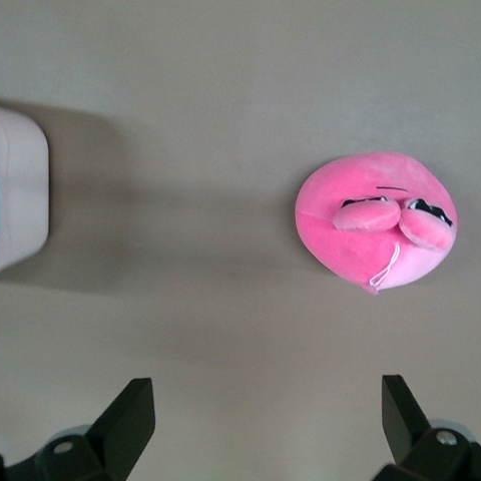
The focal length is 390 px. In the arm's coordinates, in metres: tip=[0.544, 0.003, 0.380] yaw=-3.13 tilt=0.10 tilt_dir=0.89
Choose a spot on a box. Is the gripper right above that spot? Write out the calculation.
Box: at (11, 191)
Where the gripper would land: (300, 233)
Error right in the picture ≈ -0.321 m
Error up in the picture ≈ 0.067 m
Picture right, in the arm's axes = (cos(yaw), sin(yaw)) = (cos(-3.13), sin(-3.13)) = (-1.000, -0.012)
Picture up, in the arm's axes = (-sin(yaw), cos(yaw)) = (0.012, -1.000)
Move = error right × picture right + error up × picture up = -0.321 × (-1.000, -0.012) + 0.067 × (0.012, -1.000) = (0.322, -0.063) m
New position = tip + move = (0.544, 0.003) + (0.322, -0.063) = (0.866, -0.060) m
Distance to move = √(0.322² + (-0.063)²) = 0.328 m
Lined up (within 0.02 m)? 0.328 ≥ 0.02, so no
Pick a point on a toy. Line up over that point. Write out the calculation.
Toy: at (377, 214)
Where the gripper would land: (300, 233)
Error right in the picture ≈ 0.075 m
Error up in the picture ≈ 0.047 m
Picture right, in the arm's axes = (cos(yaw), sin(yaw)) = (cos(-3.13), sin(-3.13)) = (-1.000, -0.012)
Picture up, in the arm's axes = (-sin(yaw), cos(yaw)) = (0.012, -1.000)
Move = error right × picture right + error up × picture up = 0.075 × (-1.000, -0.012) + 0.047 × (0.012, -1.000) = (-0.074, -0.048) m
New position = tip + move = (0.544, 0.003) + (-0.074, -0.048) = (0.470, -0.045) m
Distance to move = √((-0.074)² + (-0.048)²) = 0.088 m
Lined up before the move (within 0.02 m)? 0.088 ≥ 0.02, so no
